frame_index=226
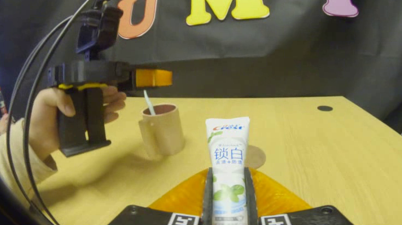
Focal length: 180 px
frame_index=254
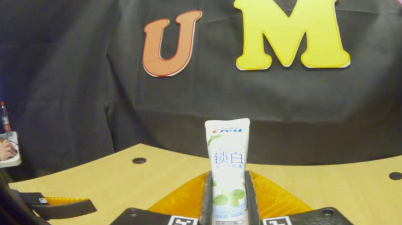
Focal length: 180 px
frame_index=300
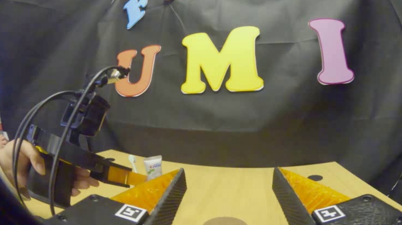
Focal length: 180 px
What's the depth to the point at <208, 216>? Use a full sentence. The estimated depth of the point at <208, 216> from the camera is 36.2 cm.
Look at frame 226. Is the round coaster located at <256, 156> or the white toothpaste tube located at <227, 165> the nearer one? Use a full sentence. Between the round coaster located at <256, 156> and the white toothpaste tube located at <227, 165>, the lens is nearest to the white toothpaste tube.
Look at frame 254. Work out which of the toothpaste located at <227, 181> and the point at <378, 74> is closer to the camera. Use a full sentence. Measured from the camera, the closer of the toothpaste located at <227, 181> and the point at <378, 74> is the toothpaste located at <227, 181>.
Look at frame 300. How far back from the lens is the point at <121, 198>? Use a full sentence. In camera coordinates, the point at <121, 198> has a depth of 9.6 cm.
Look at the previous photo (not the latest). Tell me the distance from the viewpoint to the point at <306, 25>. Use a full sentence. From the lens, the point at <306, 25> is about 38.1 cm away.
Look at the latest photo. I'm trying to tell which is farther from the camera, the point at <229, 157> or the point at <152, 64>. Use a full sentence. As for the point at <229, 157> and the point at <152, 64>, the farther away is the point at <152, 64>.
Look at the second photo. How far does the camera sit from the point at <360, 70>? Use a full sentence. The distance from the camera to the point at <360, 70> is 31.2 cm.
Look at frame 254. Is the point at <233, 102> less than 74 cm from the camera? yep
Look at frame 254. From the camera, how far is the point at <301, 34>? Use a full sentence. The camera is separated from the point at <301, 34> by 39.4 cm.
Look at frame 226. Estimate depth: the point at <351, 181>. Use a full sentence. Relative to the camera, the point at <351, 181> sits at a depth of 18.5 cm.
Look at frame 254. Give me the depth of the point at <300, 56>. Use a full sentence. The depth at the point at <300, 56> is 40.9 cm.
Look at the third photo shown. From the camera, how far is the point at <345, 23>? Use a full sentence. The point at <345, 23> lies at roughly 42.3 cm from the camera.
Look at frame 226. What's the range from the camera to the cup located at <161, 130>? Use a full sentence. The z-distance from the camera to the cup located at <161, 130> is 33.4 cm.
